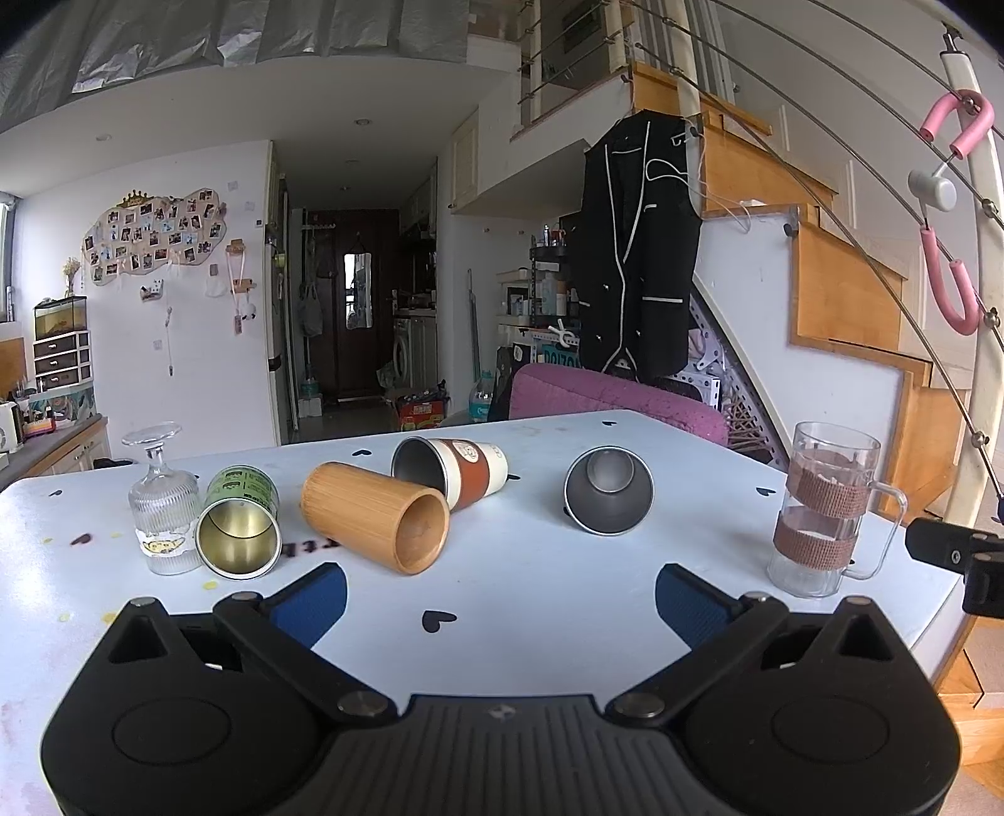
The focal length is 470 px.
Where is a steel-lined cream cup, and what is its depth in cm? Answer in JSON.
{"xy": [465, 471], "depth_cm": 44.1}
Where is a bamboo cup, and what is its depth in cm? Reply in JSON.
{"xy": [395, 522], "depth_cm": 33.5}
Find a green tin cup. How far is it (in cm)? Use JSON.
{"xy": [238, 542], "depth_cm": 34.9}
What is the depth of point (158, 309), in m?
1.931
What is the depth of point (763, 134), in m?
1.031
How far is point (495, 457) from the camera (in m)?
0.487
